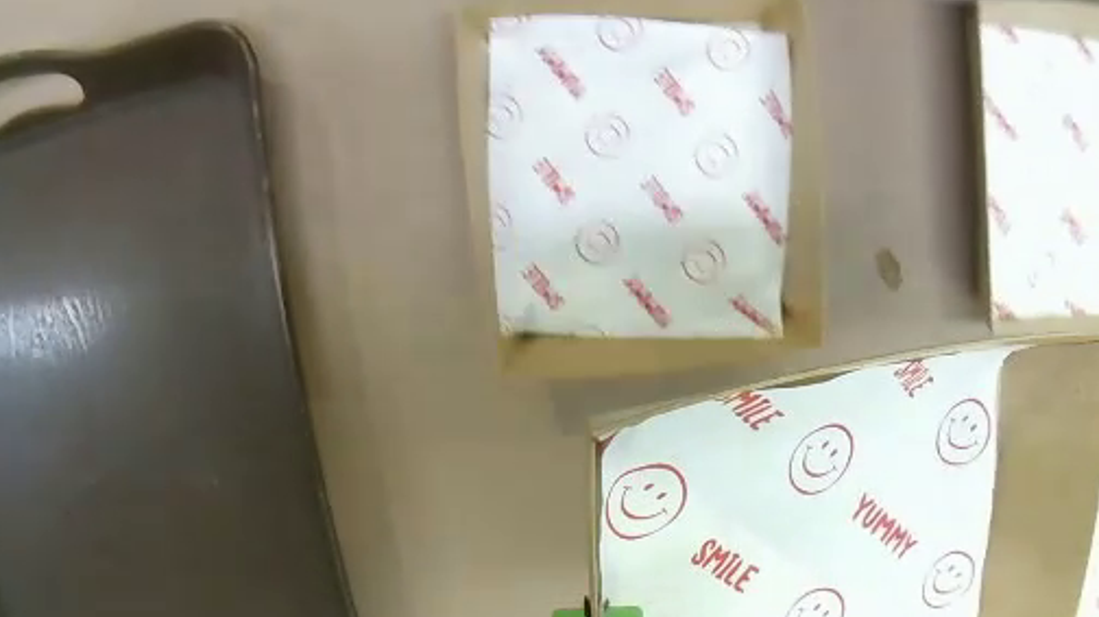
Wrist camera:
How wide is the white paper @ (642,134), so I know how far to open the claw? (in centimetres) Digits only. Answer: 12.3
